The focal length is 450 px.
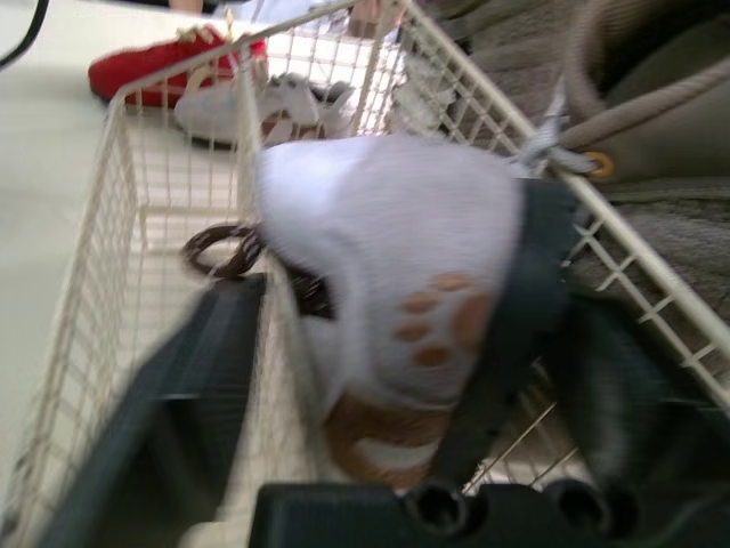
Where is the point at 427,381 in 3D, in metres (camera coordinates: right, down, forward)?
(0.011, 0.019, 0.079)

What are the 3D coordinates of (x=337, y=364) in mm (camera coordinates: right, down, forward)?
(-6, 17, 84)

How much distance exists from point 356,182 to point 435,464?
59mm

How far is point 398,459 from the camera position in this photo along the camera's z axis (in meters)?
0.09

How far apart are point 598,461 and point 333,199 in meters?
0.06

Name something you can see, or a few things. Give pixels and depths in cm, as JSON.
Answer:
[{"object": "small white fabric shoe", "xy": [376, 217], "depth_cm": 7.6}]

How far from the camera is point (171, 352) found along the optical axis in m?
0.07

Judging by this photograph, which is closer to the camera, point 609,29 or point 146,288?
point 609,29

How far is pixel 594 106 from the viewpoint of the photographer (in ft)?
0.29

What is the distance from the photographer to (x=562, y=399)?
3.35 inches

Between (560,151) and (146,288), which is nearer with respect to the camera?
(560,151)

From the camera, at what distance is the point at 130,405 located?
0.06 m

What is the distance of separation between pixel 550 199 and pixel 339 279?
42mm

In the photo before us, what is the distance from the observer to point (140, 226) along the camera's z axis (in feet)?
0.97

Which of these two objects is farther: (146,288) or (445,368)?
(146,288)

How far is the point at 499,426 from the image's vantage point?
0.295 feet

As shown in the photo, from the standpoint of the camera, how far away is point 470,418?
8.7 centimetres

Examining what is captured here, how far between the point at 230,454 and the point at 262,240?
4.2 centimetres
